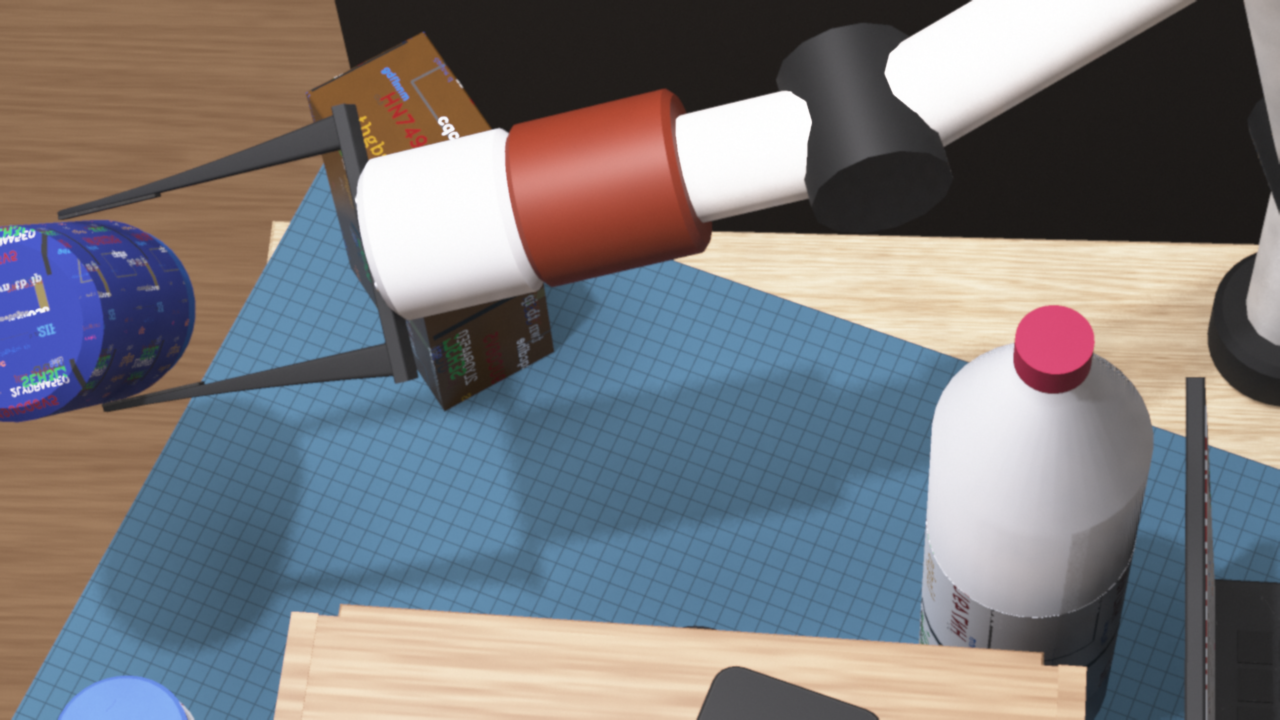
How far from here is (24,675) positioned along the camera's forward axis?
236.7 cm

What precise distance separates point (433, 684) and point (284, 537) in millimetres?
248

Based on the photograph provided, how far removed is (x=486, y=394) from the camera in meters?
1.550

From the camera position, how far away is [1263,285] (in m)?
1.473

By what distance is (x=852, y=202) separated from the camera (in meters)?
1.220

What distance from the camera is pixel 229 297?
251.8 cm

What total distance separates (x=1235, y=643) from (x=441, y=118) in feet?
1.431

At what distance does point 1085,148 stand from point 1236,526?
0.471 meters

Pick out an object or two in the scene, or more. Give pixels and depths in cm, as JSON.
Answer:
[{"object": "jar", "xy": [87, 315], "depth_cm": 122.8}]

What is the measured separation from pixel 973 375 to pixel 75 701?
41.2 cm

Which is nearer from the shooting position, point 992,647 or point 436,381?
point 992,647

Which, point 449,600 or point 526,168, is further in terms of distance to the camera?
point 449,600

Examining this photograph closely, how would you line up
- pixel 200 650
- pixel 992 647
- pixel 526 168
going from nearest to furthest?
pixel 526 168
pixel 992 647
pixel 200 650

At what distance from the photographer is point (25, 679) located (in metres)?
2.365

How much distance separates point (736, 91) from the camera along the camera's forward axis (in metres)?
1.886

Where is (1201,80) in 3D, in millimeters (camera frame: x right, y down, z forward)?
(328, -163, 1847)

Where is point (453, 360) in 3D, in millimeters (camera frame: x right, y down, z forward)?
(-89, 0, 1512)

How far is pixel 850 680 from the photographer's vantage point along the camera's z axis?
1282 millimetres
